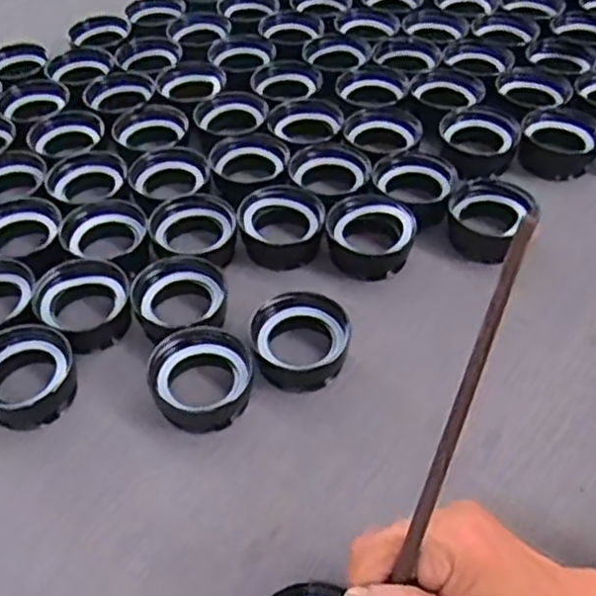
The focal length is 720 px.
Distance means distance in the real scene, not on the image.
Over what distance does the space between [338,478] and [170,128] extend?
38.7cm

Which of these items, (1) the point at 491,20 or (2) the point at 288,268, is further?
(1) the point at 491,20

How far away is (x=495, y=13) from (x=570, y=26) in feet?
0.266

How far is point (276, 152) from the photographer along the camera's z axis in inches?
25.43

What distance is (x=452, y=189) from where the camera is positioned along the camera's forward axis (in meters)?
0.621

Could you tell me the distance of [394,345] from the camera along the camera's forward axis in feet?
1.735

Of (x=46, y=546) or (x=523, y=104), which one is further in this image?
(x=523, y=104)

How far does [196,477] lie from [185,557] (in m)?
0.056

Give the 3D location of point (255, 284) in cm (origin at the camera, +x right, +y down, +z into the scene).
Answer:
(-3.4, -1.1, 57.0)

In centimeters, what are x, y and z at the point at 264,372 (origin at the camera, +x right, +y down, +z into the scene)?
(-2.3, 5.2, 49.6)

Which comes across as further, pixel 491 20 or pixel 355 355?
pixel 491 20

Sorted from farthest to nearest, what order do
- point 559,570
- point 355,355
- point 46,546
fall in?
point 355,355, point 46,546, point 559,570

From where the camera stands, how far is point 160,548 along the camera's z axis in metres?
0.405

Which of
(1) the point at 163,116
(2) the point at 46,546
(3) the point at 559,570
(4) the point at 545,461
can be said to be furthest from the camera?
(1) the point at 163,116

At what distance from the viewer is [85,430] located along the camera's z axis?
1.527 feet

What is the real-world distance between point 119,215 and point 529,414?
1.156 ft

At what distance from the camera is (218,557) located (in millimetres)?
404

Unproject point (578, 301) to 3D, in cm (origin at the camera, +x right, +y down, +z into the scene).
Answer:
(21.9, 0.3, 57.1)

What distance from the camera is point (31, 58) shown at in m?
0.755

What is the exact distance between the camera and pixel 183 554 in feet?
1.323

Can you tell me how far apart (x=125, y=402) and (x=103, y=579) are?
13.0 cm

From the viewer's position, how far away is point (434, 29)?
2.614ft

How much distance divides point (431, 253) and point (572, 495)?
0.737 feet
